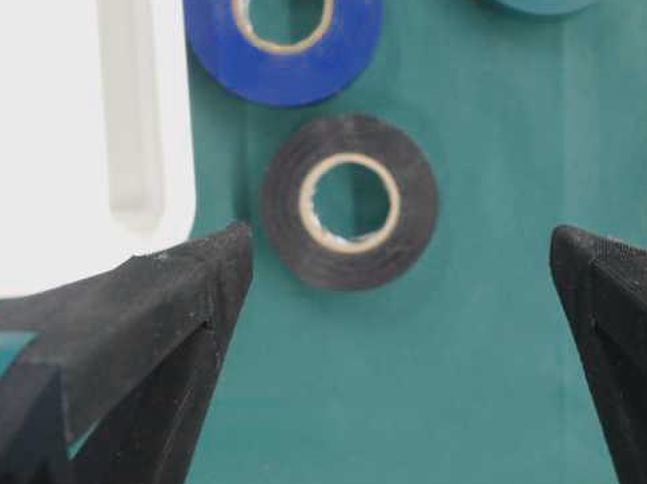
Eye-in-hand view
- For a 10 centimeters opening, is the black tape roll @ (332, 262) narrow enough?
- Yes
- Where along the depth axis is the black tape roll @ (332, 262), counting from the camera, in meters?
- 0.32 meters
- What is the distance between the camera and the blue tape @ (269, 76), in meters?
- 0.31 meters
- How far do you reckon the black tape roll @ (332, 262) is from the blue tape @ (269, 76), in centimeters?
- 7 centimeters
